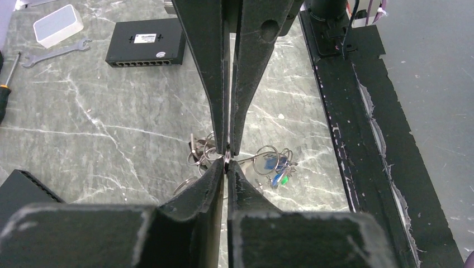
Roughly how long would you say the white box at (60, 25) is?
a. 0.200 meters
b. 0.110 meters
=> b
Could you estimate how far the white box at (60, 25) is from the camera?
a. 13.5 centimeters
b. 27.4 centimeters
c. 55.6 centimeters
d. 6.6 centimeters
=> c
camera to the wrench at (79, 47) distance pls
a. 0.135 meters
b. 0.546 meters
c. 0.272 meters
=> b
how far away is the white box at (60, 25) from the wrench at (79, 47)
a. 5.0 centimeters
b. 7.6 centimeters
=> b
